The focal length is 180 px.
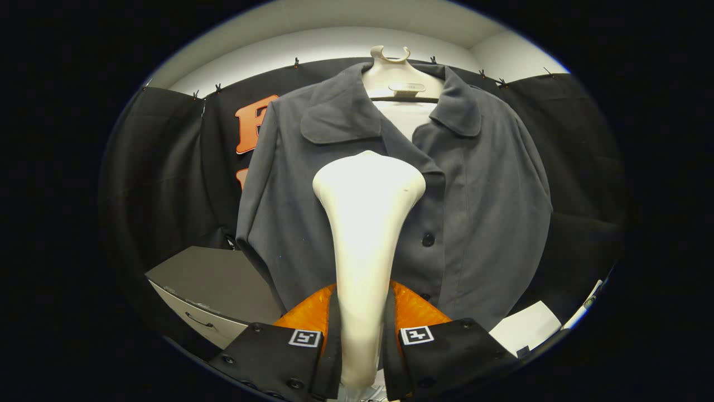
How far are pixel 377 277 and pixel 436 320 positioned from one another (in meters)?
0.05

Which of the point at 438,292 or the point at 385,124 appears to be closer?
the point at 385,124

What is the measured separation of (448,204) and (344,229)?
0.458 feet

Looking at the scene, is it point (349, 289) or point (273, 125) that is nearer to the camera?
point (349, 289)

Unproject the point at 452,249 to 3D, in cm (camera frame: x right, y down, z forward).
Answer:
(11.4, 5.9, 20.3)

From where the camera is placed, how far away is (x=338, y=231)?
0.13 metres

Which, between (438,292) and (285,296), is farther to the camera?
(438,292)

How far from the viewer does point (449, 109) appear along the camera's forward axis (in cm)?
17.3

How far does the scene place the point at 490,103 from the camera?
186mm

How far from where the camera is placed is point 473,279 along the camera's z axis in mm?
209

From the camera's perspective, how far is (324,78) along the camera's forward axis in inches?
28.80

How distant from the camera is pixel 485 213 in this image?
20.0 centimetres

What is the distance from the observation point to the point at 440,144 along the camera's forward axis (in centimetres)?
18.6

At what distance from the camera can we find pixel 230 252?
1.564 ft

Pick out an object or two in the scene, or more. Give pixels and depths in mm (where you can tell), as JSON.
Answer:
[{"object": "garment steamer", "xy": [365, 223], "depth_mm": 123}, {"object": "grey shirt", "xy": [474, 223], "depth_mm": 202}, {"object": "white sheet", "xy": [527, 329]}, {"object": "grey drawer cabinet", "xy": [217, 290], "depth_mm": 282}, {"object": "pale hanger", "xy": [395, 72]}]

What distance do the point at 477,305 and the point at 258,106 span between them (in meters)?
1.25

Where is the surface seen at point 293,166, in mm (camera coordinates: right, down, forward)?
(-77, -54, 192)

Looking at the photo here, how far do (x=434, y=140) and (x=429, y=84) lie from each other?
12.3cm
